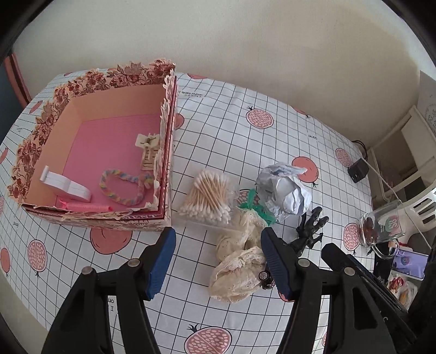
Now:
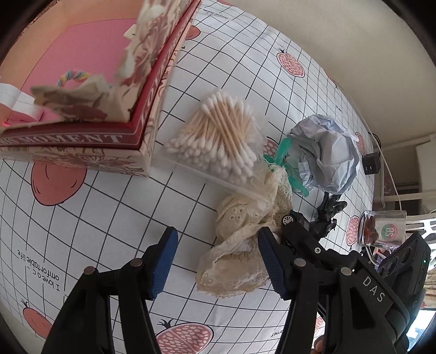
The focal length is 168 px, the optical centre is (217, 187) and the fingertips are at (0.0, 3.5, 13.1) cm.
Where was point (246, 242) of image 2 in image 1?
[236, 261]
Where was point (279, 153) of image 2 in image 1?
[249, 200]
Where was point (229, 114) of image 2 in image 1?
[211, 185]
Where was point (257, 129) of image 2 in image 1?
[231, 189]
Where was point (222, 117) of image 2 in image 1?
[206, 189]
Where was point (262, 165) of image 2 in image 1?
[236, 211]
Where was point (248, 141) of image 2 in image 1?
[225, 199]
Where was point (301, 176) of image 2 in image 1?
[270, 210]
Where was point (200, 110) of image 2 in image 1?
[194, 186]
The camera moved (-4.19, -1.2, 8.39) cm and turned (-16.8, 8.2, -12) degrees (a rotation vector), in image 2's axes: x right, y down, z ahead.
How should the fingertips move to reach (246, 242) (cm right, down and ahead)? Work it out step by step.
In image 1: (236, 261)
Lens distortion: small
With the camera's turn undone = (236, 261) rotated by (16.8, -8.2, 12) degrees = (202, 207)
Disparity in x = 202 - 246 = -44 px
Pixels from centre = 202 - 217 = -15 px
Depth = (focal length * move right - pixels from centre * move ahead) / disparity = (168 * (-4.19) - (-15) * 8.39) / (-44) = (-703.92 - (-125.85)) / (-44) = -578.07 / (-44) = 13.1 cm
Right of the camera: about 2.4 cm
Down from the camera: about 4.6 cm
Offset = (right, down, depth) - fingertips = (2.4, 4.6, 13.1) - (0.0, 3.5, 13.1) = (2.4, 1.1, 0.0) cm
Between the fingers? maybe
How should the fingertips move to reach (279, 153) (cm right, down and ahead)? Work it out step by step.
In image 1: (249, 200)
Lens distortion: too large to triangulate
Depth: about 13.9 cm
Right of the camera: about 5.5 cm
Down from the camera: about -3.0 cm
Offset = (right, down, depth) - fingertips = (5.5, -3.0, 13.9) - (0.0, 3.5, 13.1) = (5.5, -6.5, 0.8) cm
Between the fingers? no
